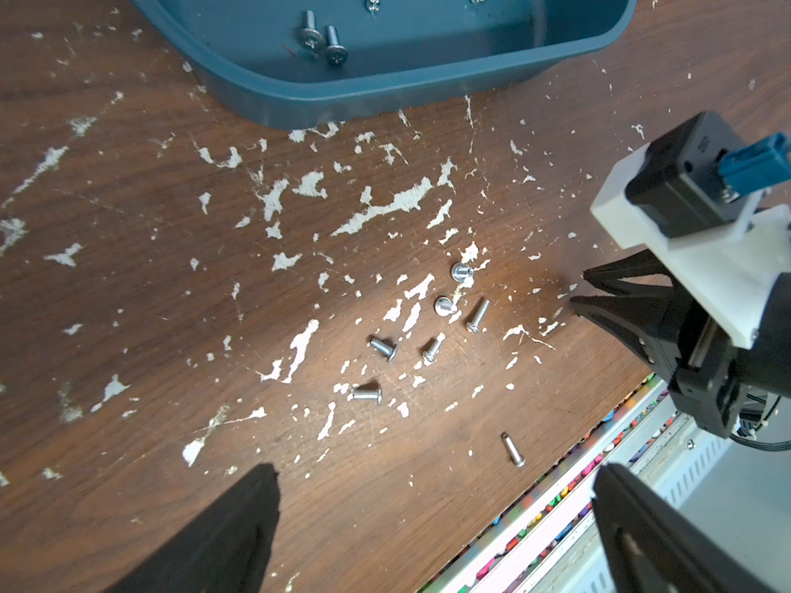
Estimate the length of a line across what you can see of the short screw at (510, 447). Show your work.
Physical size ~ 2.9 cm
Edge pixels: (501, 434), (522, 466)
Apparent size = sqrt((522 - 501)**2 + (466 - 434)**2) = 38 px
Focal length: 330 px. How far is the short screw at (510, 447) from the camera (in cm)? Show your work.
Depth = focal length * physical size / apparent size = 330 * 2.9 / 38 = 25.2 cm
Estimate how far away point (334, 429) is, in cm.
19.0
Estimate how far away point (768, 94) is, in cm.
38.2
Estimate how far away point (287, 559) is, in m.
0.18
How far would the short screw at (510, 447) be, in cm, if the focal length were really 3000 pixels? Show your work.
Depth = focal length * physical size / apparent size = 3000 * 2.9 / 38 = 228.9 cm
